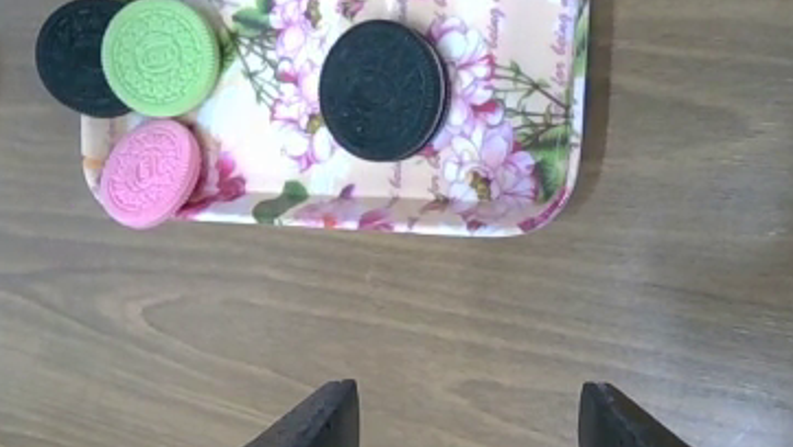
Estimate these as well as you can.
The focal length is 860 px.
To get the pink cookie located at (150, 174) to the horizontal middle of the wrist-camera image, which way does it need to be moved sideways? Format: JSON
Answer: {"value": "right"}
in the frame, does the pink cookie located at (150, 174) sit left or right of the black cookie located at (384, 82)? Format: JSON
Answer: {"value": "left"}
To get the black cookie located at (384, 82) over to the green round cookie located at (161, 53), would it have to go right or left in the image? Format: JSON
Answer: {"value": "left"}
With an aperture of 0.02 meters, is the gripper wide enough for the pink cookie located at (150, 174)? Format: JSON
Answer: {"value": false}
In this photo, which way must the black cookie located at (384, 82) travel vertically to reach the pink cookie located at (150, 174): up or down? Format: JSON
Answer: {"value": "down"}
